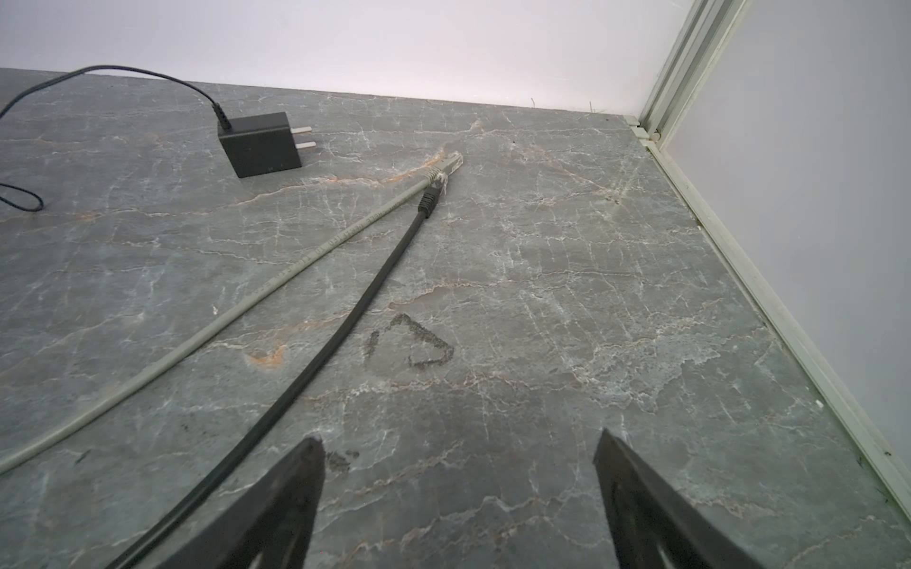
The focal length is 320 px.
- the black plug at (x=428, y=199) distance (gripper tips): 18.8 cm
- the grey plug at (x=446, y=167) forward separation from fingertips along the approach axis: 23.7 cm
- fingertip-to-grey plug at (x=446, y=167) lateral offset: left by 0.9 cm
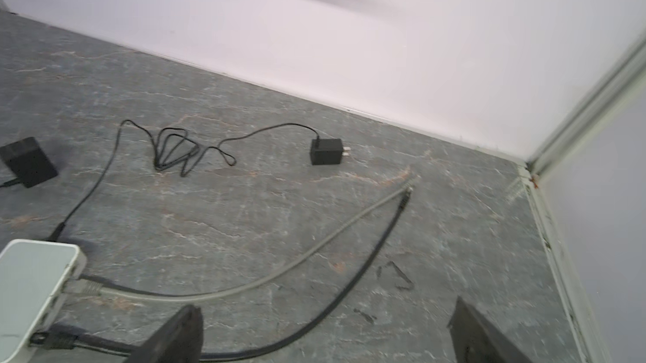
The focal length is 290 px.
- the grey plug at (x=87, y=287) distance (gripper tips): 32.4 cm
